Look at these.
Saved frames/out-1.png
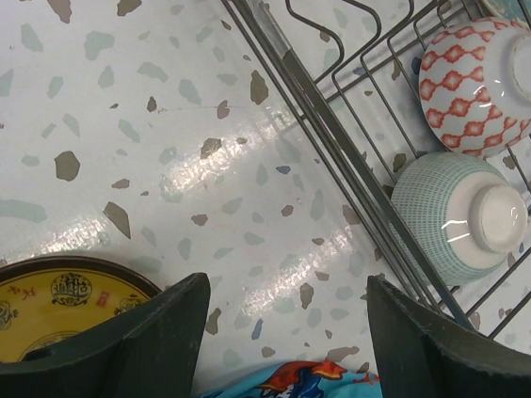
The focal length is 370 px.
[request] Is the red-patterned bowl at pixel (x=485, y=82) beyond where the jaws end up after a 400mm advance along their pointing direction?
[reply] No
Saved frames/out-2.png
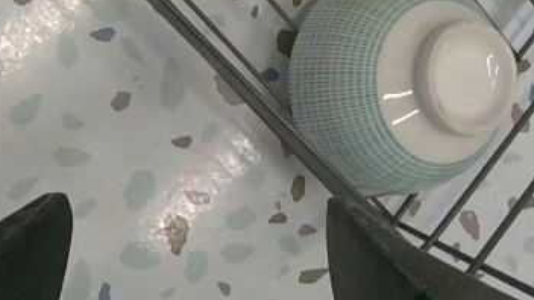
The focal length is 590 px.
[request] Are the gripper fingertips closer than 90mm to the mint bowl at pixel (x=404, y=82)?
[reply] No
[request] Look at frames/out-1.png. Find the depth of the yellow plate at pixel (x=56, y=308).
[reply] About 229mm
